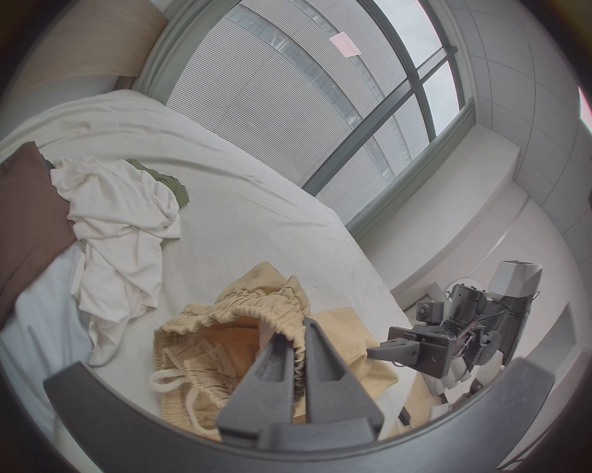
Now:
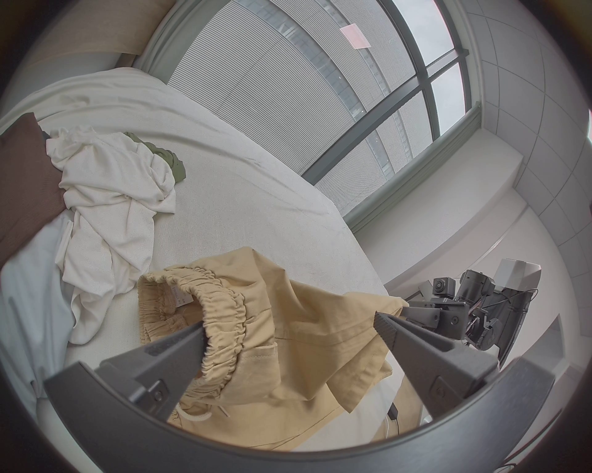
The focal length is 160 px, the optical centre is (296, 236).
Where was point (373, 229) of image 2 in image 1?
[376, 235]
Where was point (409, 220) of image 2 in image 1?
[411, 223]
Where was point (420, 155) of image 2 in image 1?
[419, 157]
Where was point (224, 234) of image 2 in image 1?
[228, 255]
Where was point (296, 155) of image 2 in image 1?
[296, 167]
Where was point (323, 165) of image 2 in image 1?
[323, 176]
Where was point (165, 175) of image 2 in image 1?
[169, 203]
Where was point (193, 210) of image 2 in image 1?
[198, 233]
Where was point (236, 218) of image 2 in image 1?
[239, 238]
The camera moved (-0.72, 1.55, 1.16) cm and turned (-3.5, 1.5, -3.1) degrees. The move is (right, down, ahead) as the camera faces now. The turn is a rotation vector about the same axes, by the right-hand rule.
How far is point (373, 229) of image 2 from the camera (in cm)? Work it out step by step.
In image 1: (376, 235)
Lens distortion: small
Without the rotation = (376, 235) rotated by (3.5, -1.5, 3.1) degrees = (371, 229)
Disparity in x = 371 − 373 = -2 px, too small to triangulate
Depth ≈ 197.3 cm
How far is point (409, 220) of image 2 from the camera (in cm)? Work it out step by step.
In image 1: (411, 223)
Lens distortion: too large to triangulate
Depth ≈ 171.1 cm
